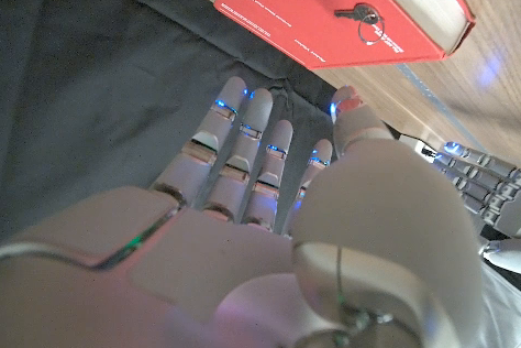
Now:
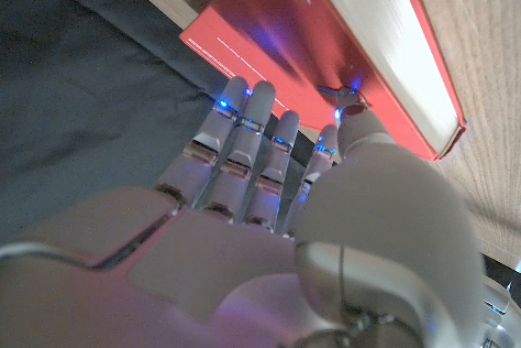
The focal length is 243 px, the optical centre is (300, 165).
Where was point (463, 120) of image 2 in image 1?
[470, 15]
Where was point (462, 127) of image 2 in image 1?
[471, 22]
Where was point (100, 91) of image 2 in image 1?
[160, 72]
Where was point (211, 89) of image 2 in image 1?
[243, 57]
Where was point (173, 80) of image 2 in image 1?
[213, 53]
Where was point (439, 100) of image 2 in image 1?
out of view
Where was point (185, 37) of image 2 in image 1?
[218, 4]
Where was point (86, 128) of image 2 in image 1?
[154, 105]
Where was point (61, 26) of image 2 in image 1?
[124, 21]
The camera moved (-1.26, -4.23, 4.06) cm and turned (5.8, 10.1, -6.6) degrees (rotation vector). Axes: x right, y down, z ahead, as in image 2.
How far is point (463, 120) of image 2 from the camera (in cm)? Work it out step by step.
Same point in image 1: (470, 15)
Lens distortion: small, but non-square pixels can throw off triangulation
Depth ≈ 17.7 cm
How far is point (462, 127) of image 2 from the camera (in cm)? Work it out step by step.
Same point in image 1: (471, 22)
Lens distortion: small, but non-square pixels can throw off triangulation
Depth ≈ 18.0 cm
